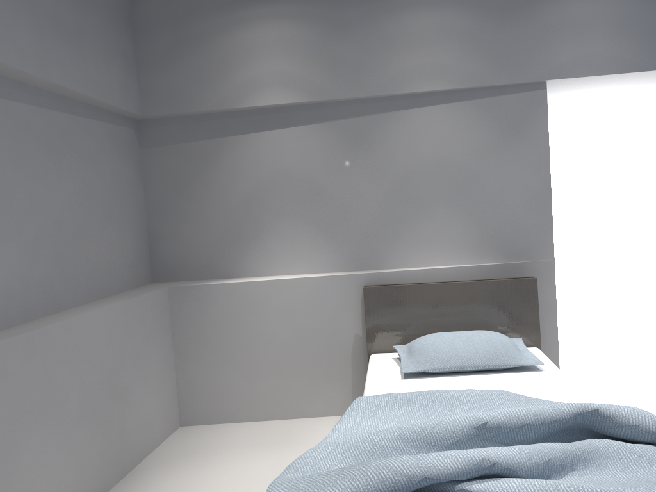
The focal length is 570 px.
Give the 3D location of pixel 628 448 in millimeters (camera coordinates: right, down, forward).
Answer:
(938, 631, 1775)

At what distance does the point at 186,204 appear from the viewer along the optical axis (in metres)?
3.80

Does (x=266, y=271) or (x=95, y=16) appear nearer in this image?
(x=95, y=16)

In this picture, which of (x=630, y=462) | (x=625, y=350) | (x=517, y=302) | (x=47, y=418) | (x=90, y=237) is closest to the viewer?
(x=630, y=462)

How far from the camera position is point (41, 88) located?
278 centimetres

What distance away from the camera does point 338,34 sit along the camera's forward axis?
354 cm

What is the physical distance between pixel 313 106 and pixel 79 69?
4.58 ft

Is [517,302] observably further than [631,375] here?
No

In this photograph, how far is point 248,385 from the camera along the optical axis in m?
3.61

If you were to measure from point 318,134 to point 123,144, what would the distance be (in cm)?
123

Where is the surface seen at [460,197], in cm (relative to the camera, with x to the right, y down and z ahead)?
(84, -31, 359)

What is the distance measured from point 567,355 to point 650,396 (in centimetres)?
104

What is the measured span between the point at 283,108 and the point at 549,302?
2097 mm

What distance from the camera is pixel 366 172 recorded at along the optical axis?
12.0 ft

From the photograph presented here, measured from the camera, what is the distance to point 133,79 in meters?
3.59

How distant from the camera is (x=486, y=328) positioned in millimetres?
3397

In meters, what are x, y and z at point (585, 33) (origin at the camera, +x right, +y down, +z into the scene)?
(1.54, -1.28, 3.41)

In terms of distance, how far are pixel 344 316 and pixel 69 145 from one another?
6.08 feet

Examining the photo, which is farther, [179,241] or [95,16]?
[179,241]

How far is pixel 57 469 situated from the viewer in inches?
96.3

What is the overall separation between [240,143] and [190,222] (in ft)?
2.06

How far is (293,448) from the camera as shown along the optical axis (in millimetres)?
3164

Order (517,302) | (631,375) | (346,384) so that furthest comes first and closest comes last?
(631,375), (346,384), (517,302)
